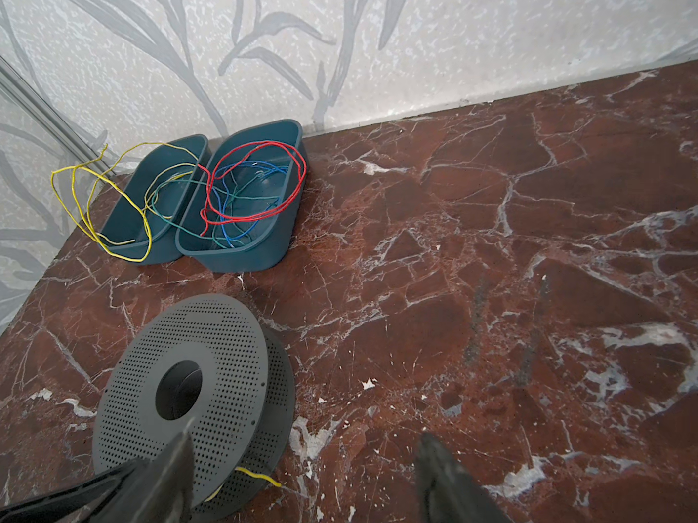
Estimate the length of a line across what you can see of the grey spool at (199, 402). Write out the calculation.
Actual span ~ 20.7 cm
Opposite edges: (118, 362), (285, 446)
Span in the image = sqrt((285 - 118)**2 + (446 - 362)**2) = 187 px
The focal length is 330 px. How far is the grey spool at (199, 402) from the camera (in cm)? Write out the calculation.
Depth = focal length * actual span / span in the image = 330 * 20.7 / 187 = 36.5 cm
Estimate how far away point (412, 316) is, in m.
0.352
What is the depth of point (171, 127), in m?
0.719
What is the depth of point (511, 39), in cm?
45.4
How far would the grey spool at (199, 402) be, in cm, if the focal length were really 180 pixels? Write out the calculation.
Depth = focal length * actual span / span in the image = 180 * 20.7 / 187 = 19.9 cm
